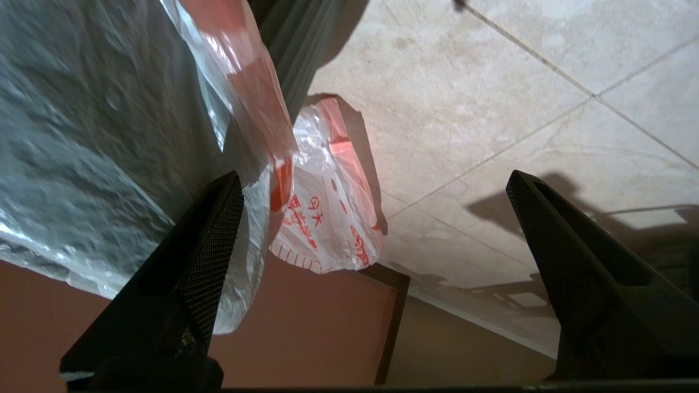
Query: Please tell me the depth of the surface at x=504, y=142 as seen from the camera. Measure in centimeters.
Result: 39.6 cm.
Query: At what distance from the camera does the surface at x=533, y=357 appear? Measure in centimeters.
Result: 104.9 cm.
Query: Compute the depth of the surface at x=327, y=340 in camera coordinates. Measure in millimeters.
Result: 786 mm.
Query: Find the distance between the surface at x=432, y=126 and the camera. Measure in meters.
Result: 0.409 m.
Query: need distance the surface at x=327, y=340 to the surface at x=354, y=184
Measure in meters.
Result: 0.460 m.
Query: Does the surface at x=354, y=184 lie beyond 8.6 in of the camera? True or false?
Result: True.
